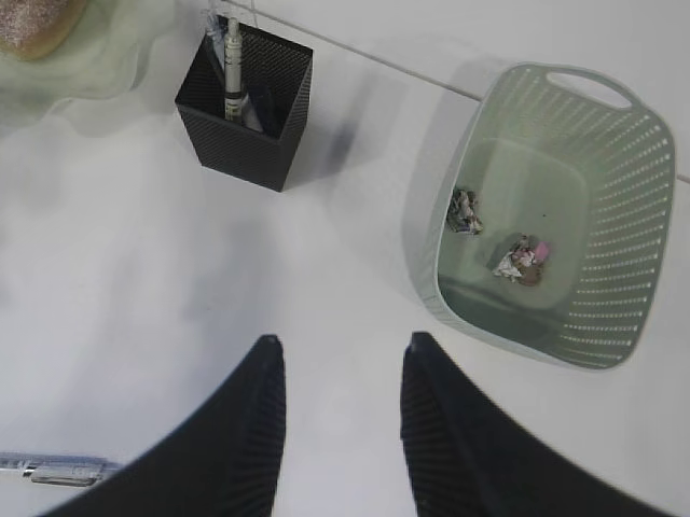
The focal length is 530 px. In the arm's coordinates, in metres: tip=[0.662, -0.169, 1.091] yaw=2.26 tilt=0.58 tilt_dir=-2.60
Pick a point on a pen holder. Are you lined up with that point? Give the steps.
Pen holder: pixel (276, 64)
Where the gripper would land: (299, 324)
Gap right in the picture ~ -0.019 m
Gap up in the picture ~ 0.189 m
Picture right, in the arm's axes = (cos(yaw), sin(yaw)) = (cos(2.26), sin(2.26)) = (-0.636, 0.772)
Picture up, in the arm's axes = (-sin(yaw), cos(yaw)) = (-0.772, -0.636)
Move = gap right * picture right + gap up * picture up = -0.019 * (-0.636, 0.772) + 0.189 * (-0.772, -0.636) = (-0.134, -0.135) m
New position = tip + move = (0.662, -0.169) + (-0.134, -0.135) = (0.528, -0.304) m
Distance to move = sqrt((-0.134)**2 + (-0.135)**2) = 0.190 m
Lined up (within 0.02 m)? 0.190 >= 0.02, so no
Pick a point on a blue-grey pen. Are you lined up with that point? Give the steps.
Blue-grey pen: pixel (66, 471)
Where the gripper would land: (299, 324)
Gap right in the picture ~ -0.162 m
Gap up in the picture ~ -0.099 m
Picture right, in the arm's axes = (cos(yaw), sin(yaw)) = (cos(2.26), sin(2.26)) = (-0.636, 0.772)
Picture up, in the arm's axes = (-sin(yaw), cos(yaw)) = (-0.772, -0.636)
Move = gap right * picture right + gap up * picture up = -0.162 * (-0.636, 0.772) + (-0.099) * (-0.772, -0.636) = (0.179, -0.062) m
New position = tip + move = (0.662, -0.169) + (0.179, -0.062) = (0.841, -0.231) m
Distance to move = sqrt(0.179**2 + (-0.062)**2) = 0.189 m
Lined up (within 0.02 m)? 0.189 >= 0.02, so no
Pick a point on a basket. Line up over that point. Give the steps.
Basket: pixel (571, 169)
Where the gripper would land: (299, 324)
Gap right in the picture ~ 0.242 m
Gap up in the picture ~ 0.135 m
Picture right, in the arm's axes = (cos(yaw), sin(yaw)) = (cos(2.26), sin(2.26)) = (-0.636, 0.772)
Picture up, in the arm's axes = (-sin(yaw), cos(yaw)) = (-0.772, -0.636)
Move = gap right * picture right + gap up * picture up = 0.242 * (-0.636, 0.772) + 0.135 * (-0.772, -0.636) = (-0.258, 0.101) m
New position = tip + move = (0.662, -0.169) + (-0.258, 0.101) = (0.404, -0.068) m
Distance to move = sqrt((-0.258)**2 + 0.101**2) = 0.277 m
Lined up before moving (within 0.02 m)? 0.277 >= 0.02, so no
